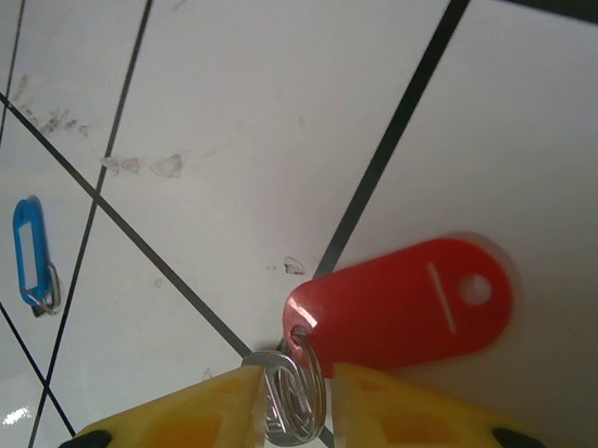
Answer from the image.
Q1. Swinging the camera right or left: which one points it more away from the blue-tagged key located at (32, 250)?
Options: left | right
A1. right

Q2. From the camera's view, would pushing the blue-tagged key located at (32, 250) on its right side make it slide toward the red-tagged key located at (405, 310)?
Options: yes | no
A2. no

Q3. Would the lens need a longer focus distance for the red-tagged key located at (405, 310) than for the blue-tagged key located at (32, 250)?
Options: yes | no
A3. no

